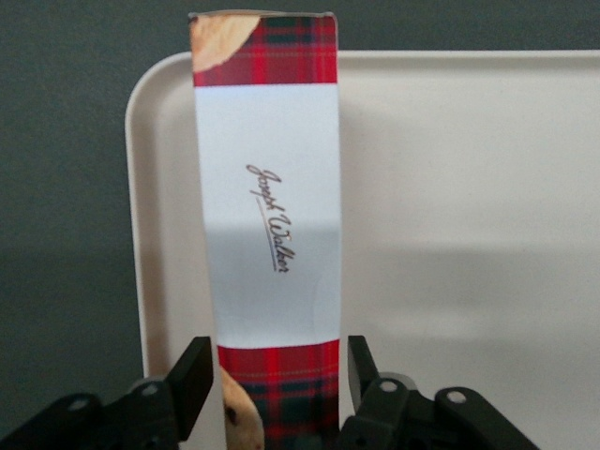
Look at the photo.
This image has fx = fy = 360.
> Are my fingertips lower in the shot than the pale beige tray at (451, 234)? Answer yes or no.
Yes
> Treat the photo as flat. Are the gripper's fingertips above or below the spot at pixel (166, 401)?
Above
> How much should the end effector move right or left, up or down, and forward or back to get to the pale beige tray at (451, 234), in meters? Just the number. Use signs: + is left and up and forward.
(-0.09, 0.05, 0.03)
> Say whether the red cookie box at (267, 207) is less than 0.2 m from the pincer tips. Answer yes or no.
Yes
